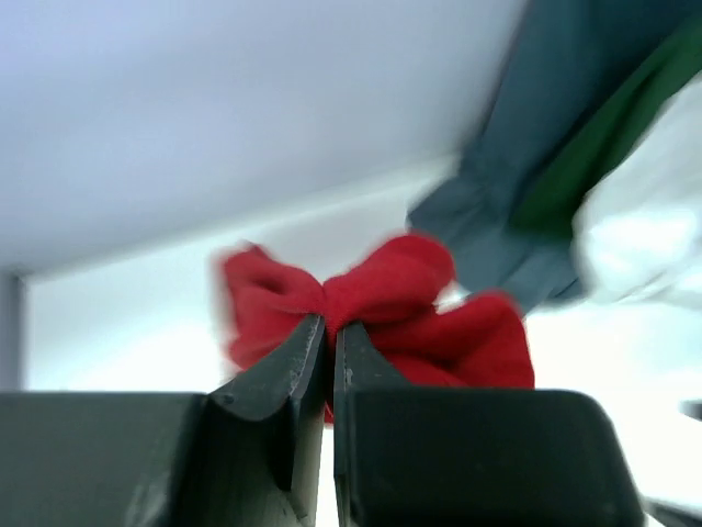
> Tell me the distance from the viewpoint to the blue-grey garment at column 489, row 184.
approx. 609 mm
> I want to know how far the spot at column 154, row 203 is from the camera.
approx. 587 mm
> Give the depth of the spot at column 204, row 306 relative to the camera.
approx. 588 mm
